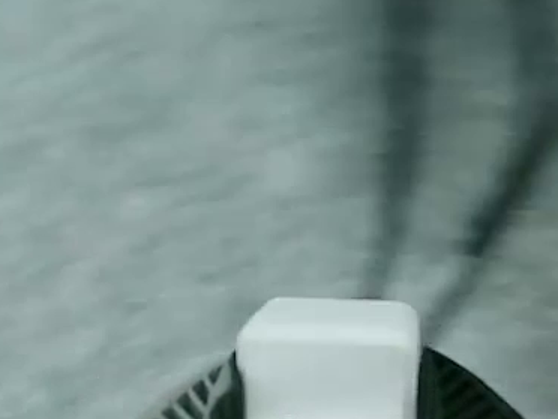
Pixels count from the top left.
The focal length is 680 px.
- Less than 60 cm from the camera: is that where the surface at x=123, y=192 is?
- yes
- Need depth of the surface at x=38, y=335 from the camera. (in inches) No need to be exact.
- about 11 in
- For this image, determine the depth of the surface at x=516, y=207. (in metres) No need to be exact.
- about 0.22 m
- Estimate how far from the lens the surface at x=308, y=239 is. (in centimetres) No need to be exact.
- about 25 cm
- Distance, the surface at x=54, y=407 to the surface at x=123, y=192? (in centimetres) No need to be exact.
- about 10 cm
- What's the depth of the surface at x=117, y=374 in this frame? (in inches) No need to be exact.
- about 11 in
